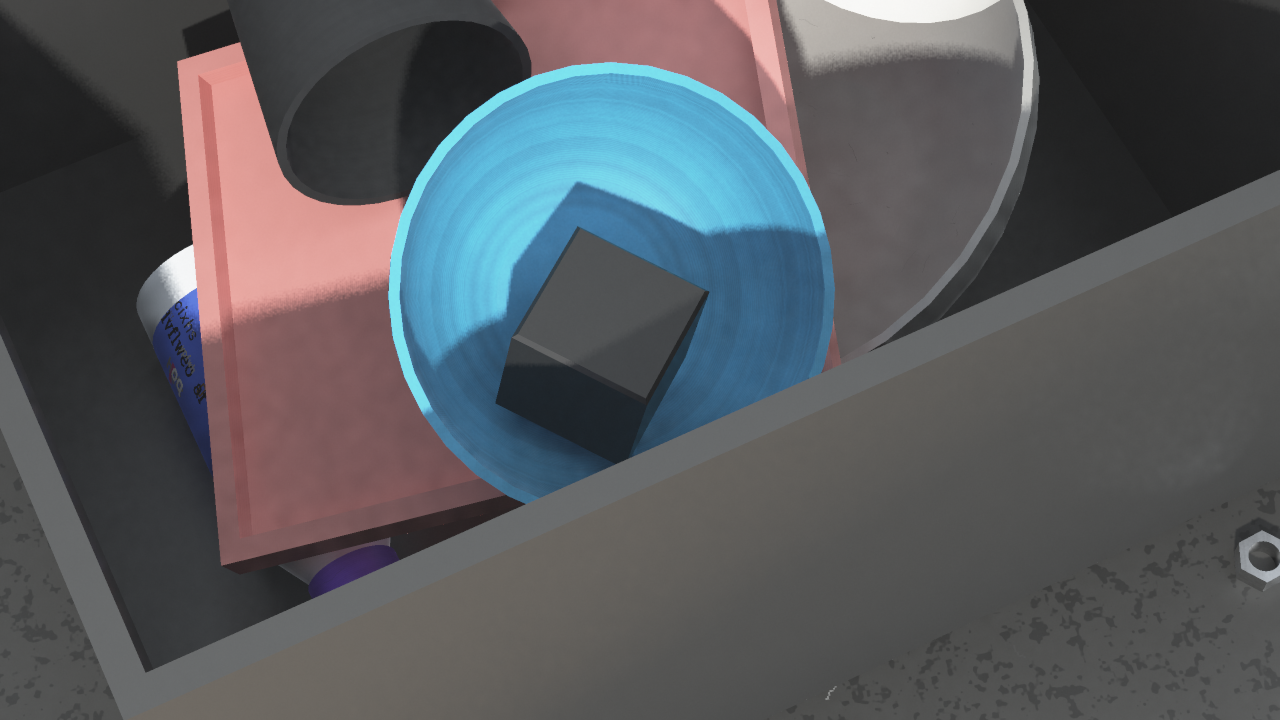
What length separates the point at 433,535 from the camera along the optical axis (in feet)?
2.885

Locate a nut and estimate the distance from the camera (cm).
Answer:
[1249, 570], 86.9 cm

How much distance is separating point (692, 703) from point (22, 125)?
312 mm

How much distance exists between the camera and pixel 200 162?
861mm

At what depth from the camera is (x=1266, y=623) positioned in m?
0.870

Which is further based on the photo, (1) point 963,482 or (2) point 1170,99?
(2) point 1170,99

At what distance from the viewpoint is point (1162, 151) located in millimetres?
921

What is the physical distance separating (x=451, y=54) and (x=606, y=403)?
16.4cm

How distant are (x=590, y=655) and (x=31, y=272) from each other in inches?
11.78

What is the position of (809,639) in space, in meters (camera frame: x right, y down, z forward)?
(0.051, 0.084, 0.806)

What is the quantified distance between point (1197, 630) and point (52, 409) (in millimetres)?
388

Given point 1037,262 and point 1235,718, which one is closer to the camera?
point 1235,718

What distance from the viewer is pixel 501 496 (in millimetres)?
790

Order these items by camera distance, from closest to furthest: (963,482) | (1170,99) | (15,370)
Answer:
(15,370)
(963,482)
(1170,99)

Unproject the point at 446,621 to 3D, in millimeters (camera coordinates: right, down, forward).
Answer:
(-48, 65, 662)

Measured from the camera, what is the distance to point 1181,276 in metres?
0.696

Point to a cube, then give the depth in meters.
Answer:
(600, 346), 0.725 meters

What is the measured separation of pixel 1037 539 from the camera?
82.7 cm

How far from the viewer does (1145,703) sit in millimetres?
857
